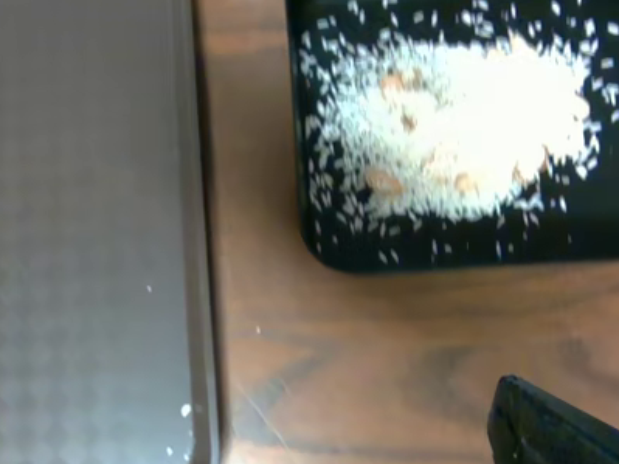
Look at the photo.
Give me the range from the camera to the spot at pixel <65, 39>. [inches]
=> Maybe 11.5 inches.
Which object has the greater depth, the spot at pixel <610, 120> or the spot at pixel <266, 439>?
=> The spot at pixel <610, 120>.
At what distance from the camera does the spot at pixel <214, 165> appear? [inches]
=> It's 11.2 inches away.
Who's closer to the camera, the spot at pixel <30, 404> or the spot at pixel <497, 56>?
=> The spot at pixel <30, 404> is closer.
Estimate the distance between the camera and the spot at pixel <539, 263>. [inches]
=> That's 11.2 inches.
